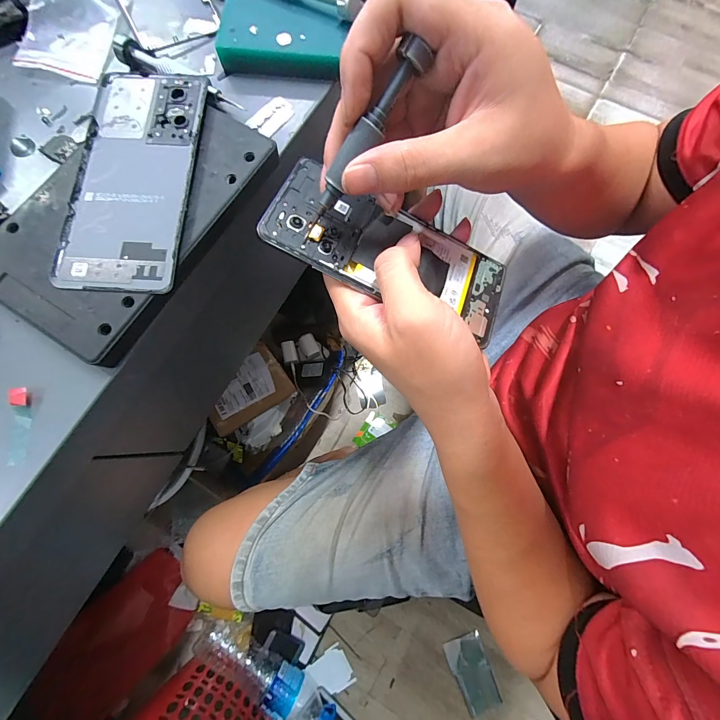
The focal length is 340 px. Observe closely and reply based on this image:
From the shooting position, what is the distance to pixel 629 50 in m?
1.186

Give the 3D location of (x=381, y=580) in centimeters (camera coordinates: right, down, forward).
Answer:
(2.4, 24.0, 36.9)

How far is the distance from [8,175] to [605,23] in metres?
1.850

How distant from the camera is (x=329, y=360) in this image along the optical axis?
72.2cm

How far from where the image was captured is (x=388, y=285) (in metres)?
0.182

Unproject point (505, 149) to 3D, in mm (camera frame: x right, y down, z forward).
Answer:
(73, -105, 169)

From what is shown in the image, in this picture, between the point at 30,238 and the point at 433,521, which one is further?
the point at 433,521

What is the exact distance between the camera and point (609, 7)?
1.239 m

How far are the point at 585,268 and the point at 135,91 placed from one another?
0.509 m

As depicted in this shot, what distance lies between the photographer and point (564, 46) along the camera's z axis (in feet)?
3.960

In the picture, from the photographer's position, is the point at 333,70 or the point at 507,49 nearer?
the point at 507,49

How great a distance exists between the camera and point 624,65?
1169 millimetres

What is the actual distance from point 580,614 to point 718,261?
0.245 m

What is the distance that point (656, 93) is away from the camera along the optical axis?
3.762 ft

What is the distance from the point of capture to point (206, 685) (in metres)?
0.660

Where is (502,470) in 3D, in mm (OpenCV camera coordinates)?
(91, 70, 215)

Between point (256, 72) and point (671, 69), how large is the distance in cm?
166.5

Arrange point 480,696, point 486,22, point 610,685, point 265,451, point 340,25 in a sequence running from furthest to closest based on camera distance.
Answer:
point 480,696
point 265,451
point 340,25
point 610,685
point 486,22

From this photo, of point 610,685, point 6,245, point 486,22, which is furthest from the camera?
point 6,245

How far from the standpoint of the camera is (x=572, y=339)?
307 mm

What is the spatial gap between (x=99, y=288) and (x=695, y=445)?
334 mm

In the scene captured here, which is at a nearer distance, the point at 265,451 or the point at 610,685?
the point at 610,685

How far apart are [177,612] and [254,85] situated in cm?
90.9
